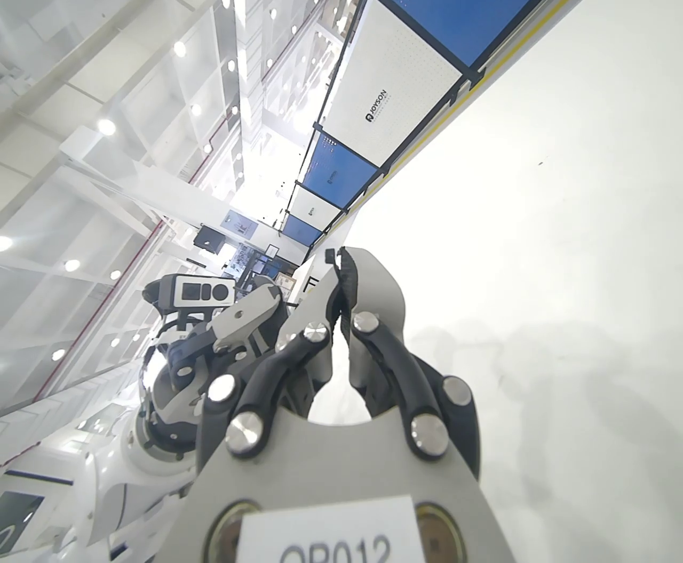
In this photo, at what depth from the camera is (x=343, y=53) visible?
211.6 centimetres

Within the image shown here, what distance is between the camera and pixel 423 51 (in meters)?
1.905

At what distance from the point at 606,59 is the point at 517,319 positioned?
8.67 inches

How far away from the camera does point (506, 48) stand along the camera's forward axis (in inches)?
65.76

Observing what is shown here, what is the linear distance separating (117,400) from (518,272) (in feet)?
24.529

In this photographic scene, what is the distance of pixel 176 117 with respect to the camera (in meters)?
4.668

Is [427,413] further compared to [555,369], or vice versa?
[555,369]

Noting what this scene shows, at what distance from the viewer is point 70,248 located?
3920 mm

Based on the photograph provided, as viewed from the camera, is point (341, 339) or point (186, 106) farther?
point (186, 106)

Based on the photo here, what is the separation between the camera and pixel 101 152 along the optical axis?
3.603 meters

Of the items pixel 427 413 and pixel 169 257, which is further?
pixel 169 257

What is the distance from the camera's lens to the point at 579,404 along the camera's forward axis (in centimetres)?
11.5

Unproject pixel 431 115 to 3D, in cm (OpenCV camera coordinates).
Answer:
(84.5, -149.3, 234.2)

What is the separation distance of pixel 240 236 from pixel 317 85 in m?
3.913

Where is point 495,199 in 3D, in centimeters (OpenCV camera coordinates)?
(14.5, -6.7, 23.1)

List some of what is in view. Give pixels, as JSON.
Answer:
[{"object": "zip tie", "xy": [330, 255]}]

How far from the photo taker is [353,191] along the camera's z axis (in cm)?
378.3

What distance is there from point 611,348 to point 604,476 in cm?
5.5
